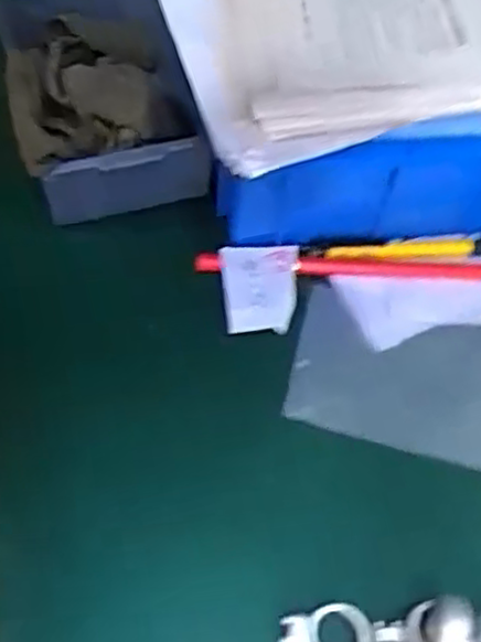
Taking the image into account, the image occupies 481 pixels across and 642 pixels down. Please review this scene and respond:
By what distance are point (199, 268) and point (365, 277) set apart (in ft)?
0.300

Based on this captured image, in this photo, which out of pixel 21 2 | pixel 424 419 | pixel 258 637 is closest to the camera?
pixel 258 637

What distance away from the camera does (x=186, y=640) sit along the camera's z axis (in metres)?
0.326

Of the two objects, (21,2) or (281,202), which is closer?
(281,202)

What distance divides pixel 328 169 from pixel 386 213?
2.31 inches

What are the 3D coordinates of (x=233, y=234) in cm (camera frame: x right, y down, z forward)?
(-0.4, -4.7, 41.1)

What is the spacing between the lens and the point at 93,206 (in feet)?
1.391

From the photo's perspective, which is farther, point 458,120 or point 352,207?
point 352,207

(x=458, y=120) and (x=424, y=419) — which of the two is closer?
(x=458, y=120)

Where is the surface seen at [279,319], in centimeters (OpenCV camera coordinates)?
(2.0, -0.1, 40.2)

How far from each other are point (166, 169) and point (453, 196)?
0.151 m

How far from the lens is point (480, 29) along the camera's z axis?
14.15 inches

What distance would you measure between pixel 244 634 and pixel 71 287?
0.207 m

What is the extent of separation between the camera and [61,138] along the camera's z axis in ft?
1.300

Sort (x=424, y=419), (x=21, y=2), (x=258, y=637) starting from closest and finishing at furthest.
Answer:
(x=258, y=637), (x=424, y=419), (x=21, y=2)

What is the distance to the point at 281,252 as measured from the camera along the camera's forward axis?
16.59 inches

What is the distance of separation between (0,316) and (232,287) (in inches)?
5.31

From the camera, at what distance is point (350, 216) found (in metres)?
0.406

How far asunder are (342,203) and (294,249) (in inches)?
1.64

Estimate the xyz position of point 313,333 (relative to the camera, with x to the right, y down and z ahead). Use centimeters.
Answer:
(3.8, 0.6, 40.2)

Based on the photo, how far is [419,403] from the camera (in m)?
0.389

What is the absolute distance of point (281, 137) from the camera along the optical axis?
13.36 inches

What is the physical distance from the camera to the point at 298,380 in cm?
38.8
